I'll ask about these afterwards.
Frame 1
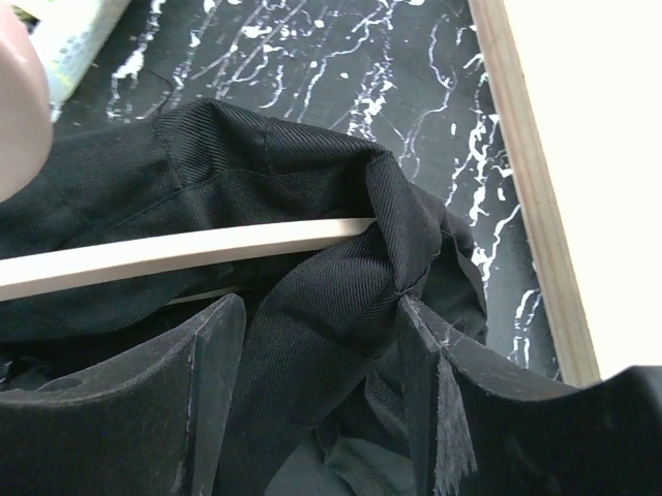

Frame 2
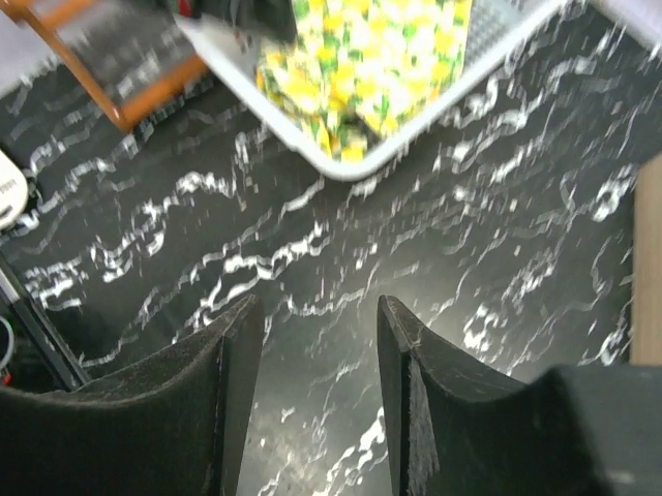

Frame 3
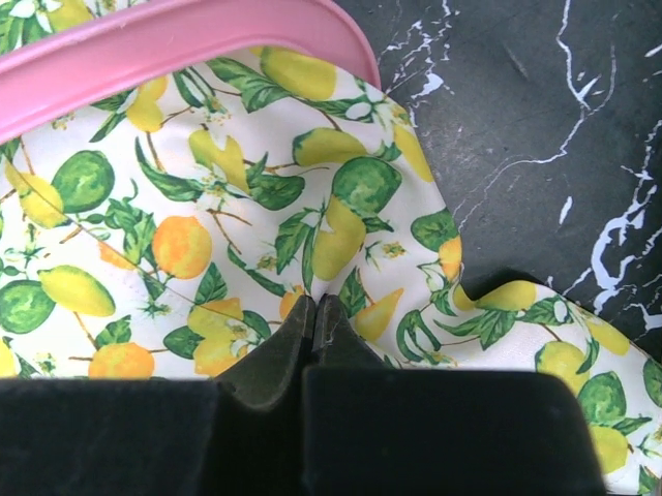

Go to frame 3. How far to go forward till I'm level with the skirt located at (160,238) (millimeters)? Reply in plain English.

In the gripper's forward direction, the gap from the tips to the skirt located at (160,238) measures 24 millimeters.

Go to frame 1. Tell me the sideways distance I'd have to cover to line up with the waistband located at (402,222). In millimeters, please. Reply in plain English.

With respect to the gripper tips, the lateral displacement of the waistband located at (402,222) is 29 millimeters right.

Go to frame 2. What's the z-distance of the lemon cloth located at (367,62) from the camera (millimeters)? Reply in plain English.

The z-distance from the camera to the lemon cloth located at (367,62) is 499 millimeters.

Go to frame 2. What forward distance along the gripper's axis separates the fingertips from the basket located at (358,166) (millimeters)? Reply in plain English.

Projected onto the approach axis, the distance from the fingertips to the basket located at (358,166) comes to 212 millimeters.

